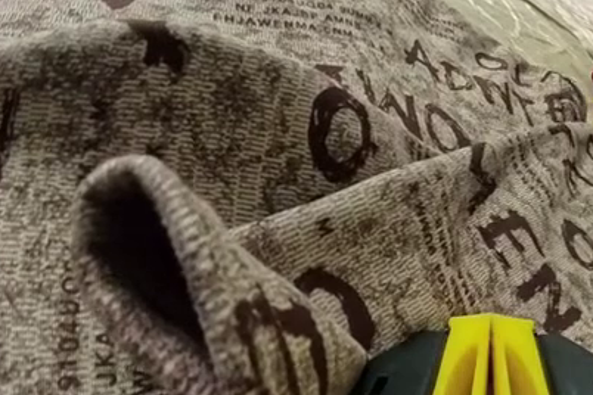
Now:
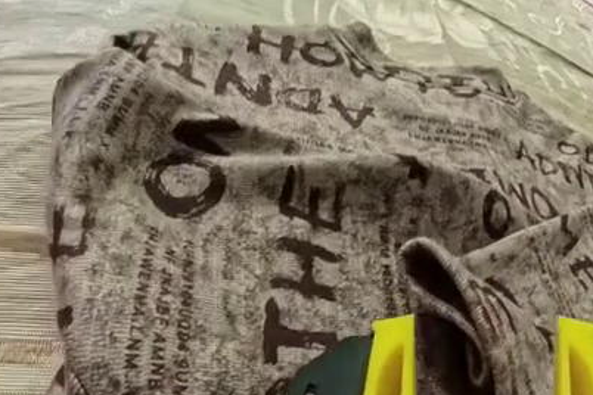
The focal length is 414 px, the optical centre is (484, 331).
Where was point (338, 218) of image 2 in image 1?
[0, 161]
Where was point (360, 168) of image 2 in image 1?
[48, 56]
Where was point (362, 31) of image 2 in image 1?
out of view
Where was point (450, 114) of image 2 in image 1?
out of view
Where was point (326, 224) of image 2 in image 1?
out of view
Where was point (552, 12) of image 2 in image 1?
out of view
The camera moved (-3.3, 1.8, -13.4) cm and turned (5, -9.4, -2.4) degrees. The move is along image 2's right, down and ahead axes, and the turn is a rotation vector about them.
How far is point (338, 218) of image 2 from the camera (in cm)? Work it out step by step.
Match in image 1: (0, 161)
Lens distortion: too large to triangulate
Estimated depth ≈ 21.1 cm
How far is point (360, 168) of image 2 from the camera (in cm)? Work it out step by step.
Match in image 1: (48, 56)
Lens distortion: too large to triangulate
Estimated depth ≈ 21.4 cm
